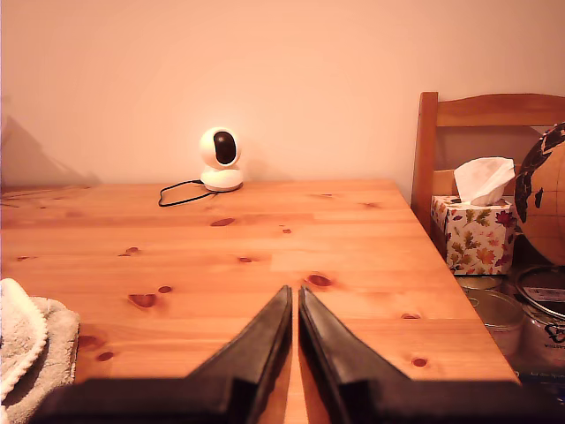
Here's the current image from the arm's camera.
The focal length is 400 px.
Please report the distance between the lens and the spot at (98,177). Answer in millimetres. Close to 890 millimetres.
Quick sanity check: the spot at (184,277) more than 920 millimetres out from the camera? no
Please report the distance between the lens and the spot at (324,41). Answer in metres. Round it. Depth: 0.77 metres.
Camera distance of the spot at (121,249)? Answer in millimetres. Its depth is about 528 millimetres.
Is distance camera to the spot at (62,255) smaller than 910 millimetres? yes
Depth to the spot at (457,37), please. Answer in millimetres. Approximately 758 millimetres.
